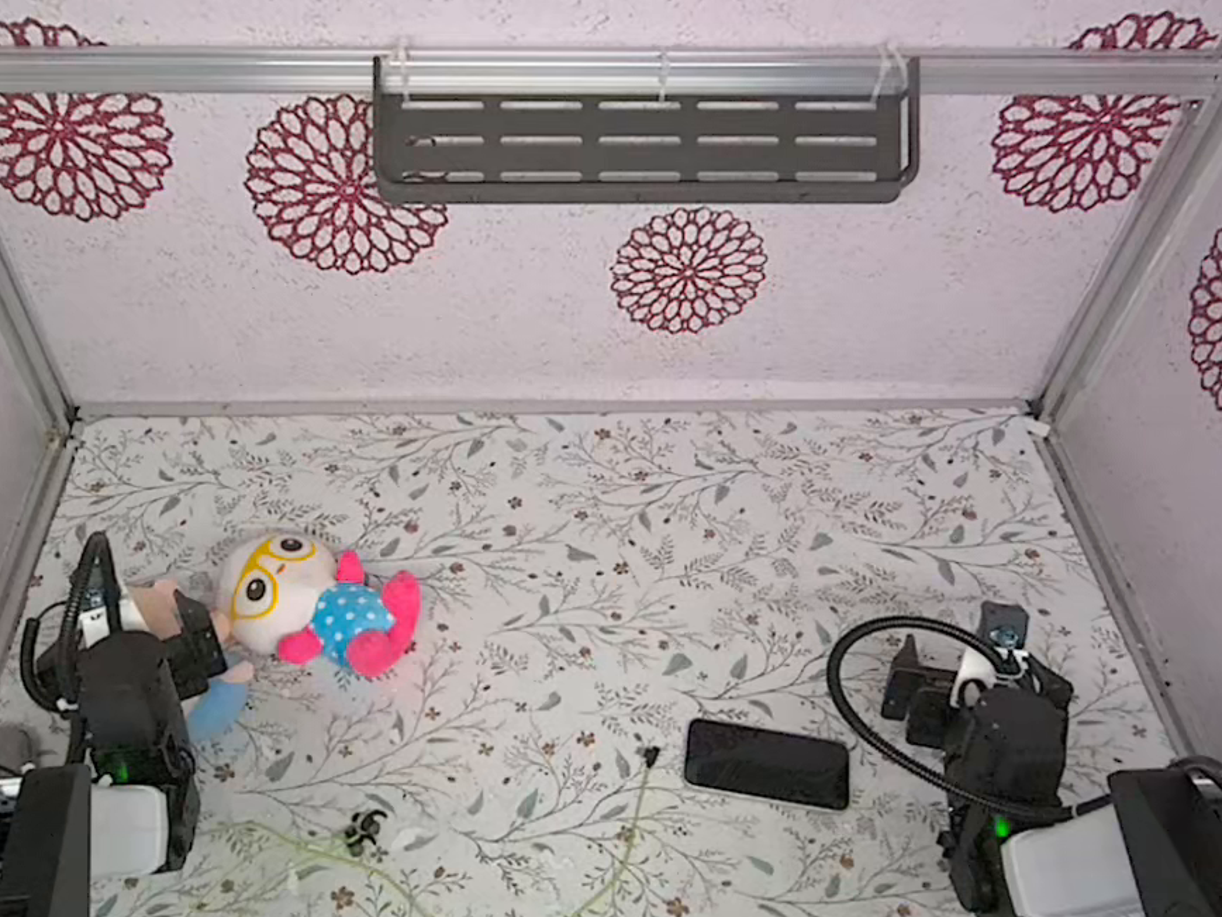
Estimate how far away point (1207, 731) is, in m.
1.021
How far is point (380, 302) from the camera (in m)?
1.171
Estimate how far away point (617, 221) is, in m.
1.103
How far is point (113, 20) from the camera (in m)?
0.923
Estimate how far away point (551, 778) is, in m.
0.946
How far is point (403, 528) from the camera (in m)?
1.127
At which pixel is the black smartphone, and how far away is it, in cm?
(711, 747), 96.6 cm
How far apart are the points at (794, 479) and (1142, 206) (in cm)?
43.7
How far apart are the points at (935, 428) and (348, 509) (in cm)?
68.7
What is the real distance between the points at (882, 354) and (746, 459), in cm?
21.3
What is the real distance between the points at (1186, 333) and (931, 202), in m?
0.282
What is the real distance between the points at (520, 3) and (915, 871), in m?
0.820
